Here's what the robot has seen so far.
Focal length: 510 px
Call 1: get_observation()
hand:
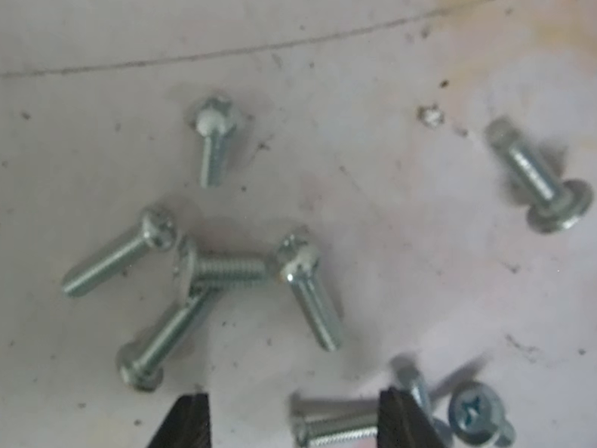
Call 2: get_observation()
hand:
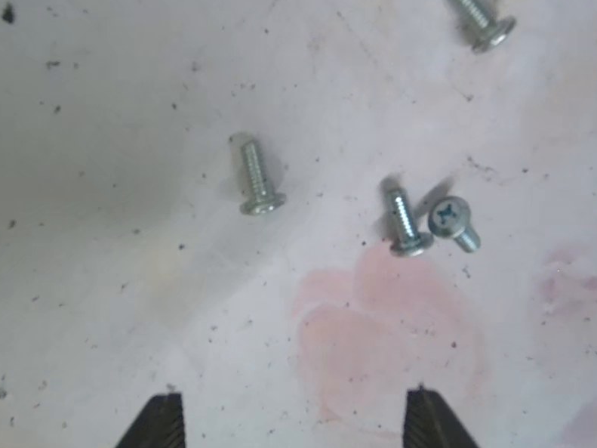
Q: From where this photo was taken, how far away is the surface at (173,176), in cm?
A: 12
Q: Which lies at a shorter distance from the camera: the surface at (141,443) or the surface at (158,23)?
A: surface at (141,443)
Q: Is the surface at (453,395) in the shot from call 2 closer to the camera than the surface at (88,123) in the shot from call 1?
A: nope
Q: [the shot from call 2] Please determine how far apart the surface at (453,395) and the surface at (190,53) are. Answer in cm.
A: 12
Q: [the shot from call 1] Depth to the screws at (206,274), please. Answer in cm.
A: 9
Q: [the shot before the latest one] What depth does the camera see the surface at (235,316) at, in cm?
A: 10
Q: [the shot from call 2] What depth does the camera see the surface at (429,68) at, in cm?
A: 12
